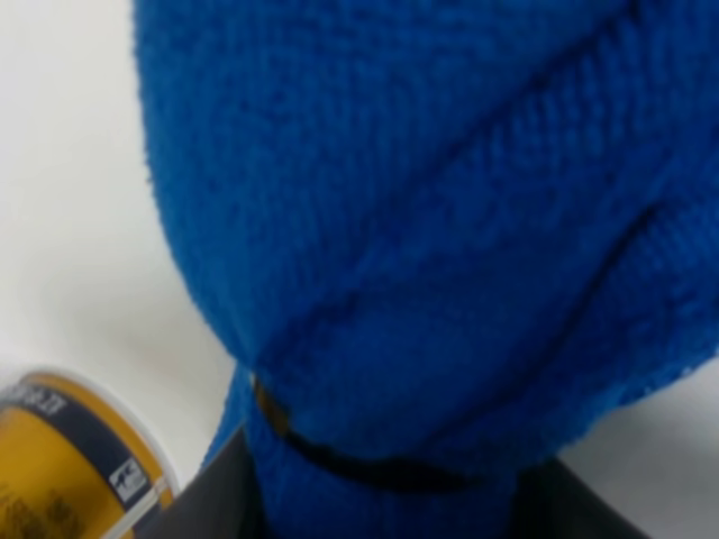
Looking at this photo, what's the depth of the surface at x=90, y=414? 19.9 cm
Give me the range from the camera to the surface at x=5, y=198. 19.9 cm
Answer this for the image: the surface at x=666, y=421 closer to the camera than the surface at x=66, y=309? Yes
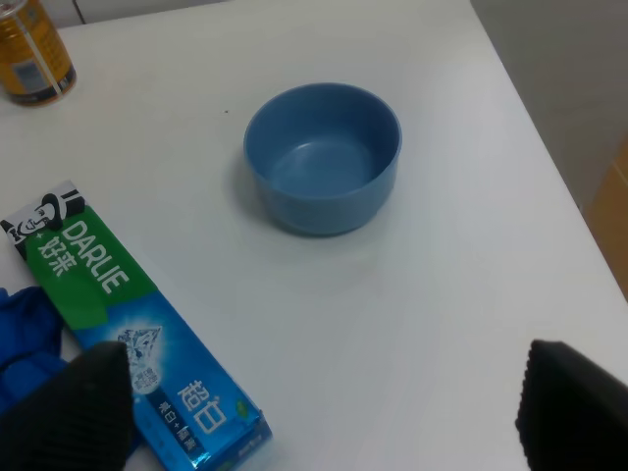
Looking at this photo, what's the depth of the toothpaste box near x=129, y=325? 38.4 cm
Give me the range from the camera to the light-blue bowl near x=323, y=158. 49.8 cm
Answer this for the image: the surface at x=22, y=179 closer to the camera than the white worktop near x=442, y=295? No
